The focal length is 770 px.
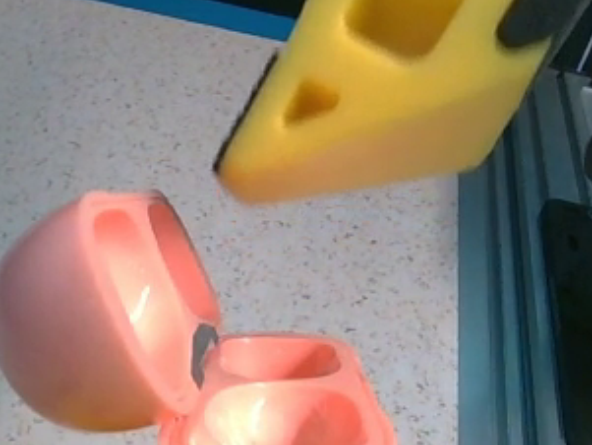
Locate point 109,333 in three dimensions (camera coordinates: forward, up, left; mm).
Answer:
(57, -8, 14)

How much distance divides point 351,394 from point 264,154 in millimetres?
29

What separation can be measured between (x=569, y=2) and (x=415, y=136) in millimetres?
22

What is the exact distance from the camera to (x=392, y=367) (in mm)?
389

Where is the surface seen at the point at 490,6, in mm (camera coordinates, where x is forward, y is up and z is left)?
(82, 23, -20)

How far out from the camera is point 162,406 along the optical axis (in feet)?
0.207

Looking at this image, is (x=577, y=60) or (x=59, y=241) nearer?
(x=59, y=241)

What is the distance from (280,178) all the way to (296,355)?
0.023 meters

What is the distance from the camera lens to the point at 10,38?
0.575m

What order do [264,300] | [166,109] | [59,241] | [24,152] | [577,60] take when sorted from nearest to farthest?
[59,241]
[264,300]
[24,152]
[166,109]
[577,60]

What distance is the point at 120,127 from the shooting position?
0.511 m

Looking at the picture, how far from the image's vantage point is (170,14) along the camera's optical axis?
0.665 m

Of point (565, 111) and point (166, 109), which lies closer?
point (166, 109)

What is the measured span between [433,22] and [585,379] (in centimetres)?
34.6

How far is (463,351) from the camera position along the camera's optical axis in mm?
422

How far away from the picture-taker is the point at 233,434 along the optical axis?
0.247 feet

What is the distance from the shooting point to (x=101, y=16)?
625 millimetres

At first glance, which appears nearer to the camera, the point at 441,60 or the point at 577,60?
the point at 441,60

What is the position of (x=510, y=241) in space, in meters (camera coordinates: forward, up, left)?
(0.498, -0.012, -0.137)

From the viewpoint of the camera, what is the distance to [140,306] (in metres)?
0.071

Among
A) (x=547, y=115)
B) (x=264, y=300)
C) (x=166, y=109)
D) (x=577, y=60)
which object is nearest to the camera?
(x=264, y=300)

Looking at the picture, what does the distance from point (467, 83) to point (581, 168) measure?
523mm

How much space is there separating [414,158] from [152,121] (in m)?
0.443
